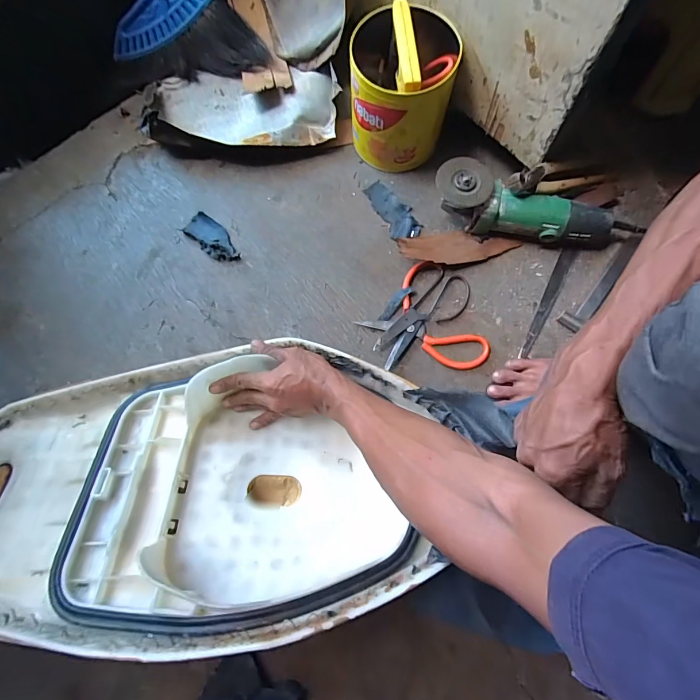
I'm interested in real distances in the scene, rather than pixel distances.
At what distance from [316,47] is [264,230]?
32.1 centimetres

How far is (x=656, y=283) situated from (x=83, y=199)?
81.5 centimetres

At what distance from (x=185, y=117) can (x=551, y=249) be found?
66.0 centimetres

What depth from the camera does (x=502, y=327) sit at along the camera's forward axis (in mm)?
581

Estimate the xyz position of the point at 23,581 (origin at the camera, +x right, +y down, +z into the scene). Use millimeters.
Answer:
(-353, 251, 415)

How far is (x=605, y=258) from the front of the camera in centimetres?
59.9

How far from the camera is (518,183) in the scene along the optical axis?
54.1 cm

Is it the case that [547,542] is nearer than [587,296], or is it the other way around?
[547,542]

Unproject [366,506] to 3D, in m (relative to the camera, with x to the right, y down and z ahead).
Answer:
(0.021, 0.191, 0.469)

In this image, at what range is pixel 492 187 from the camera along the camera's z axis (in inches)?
21.26

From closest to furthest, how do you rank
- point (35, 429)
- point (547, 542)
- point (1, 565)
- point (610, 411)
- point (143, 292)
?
1. point (547, 542)
2. point (610, 411)
3. point (1, 565)
4. point (35, 429)
5. point (143, 292)

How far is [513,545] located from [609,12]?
0.489 meters

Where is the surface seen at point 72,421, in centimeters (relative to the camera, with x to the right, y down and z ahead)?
(-39.3, 10.1, 54.3)

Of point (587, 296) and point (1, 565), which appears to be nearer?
point (1, 565)

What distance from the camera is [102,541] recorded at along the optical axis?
0.430 m

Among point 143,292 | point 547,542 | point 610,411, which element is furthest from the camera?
point 143,292

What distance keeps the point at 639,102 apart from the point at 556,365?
22.67 inches

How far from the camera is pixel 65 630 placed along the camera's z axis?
0.367 m

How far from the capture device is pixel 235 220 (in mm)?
639

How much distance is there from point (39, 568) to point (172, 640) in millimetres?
201

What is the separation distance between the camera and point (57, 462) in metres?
0.507

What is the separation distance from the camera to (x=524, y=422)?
359 mm

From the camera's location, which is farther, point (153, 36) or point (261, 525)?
point (153, 36)
